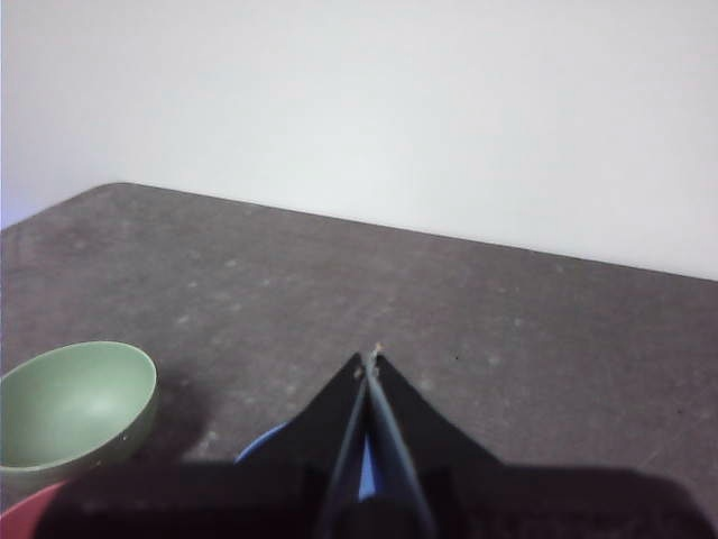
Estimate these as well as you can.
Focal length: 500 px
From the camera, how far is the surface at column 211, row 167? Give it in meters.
0.951 meters.

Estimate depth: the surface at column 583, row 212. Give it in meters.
0.753 meters.

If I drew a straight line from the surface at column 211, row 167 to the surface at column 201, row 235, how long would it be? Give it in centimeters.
17.5 centimeters.

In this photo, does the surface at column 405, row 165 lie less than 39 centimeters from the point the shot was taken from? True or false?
False.

